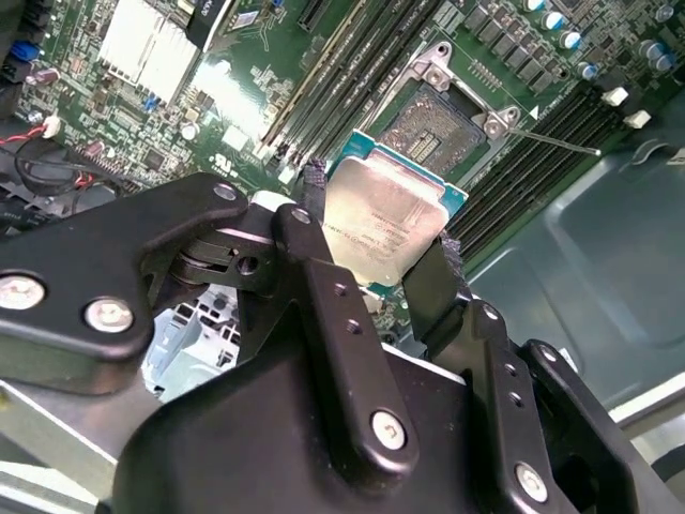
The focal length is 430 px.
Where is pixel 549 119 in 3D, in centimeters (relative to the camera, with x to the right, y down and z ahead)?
(12.1, -7.9, 24.5)

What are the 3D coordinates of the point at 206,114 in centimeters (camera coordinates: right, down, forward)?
(-8.2, -8.6, 25.9)

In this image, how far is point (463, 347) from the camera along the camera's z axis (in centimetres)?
10.9

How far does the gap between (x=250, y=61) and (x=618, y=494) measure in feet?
0.810

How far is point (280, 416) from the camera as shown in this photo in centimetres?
6.3

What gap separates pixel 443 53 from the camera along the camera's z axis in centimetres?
23.2

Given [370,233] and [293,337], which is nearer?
[293,337]

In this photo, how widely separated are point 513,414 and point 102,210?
0.086 meters

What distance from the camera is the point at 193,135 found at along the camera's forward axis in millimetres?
266

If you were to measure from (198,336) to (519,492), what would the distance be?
0.728ft

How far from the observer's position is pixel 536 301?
24.1 centimetres

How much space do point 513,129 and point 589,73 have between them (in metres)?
0.046

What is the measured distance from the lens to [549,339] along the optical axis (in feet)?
0.719

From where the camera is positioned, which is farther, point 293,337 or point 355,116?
point 355,116

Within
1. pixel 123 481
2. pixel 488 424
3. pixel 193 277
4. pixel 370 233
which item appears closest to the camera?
pixel 123 481

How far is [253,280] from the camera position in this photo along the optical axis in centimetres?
10.7

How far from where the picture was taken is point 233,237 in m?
0.100

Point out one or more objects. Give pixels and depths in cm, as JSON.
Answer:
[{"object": "small flat square cpu", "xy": [386, 212], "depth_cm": 14.3}]
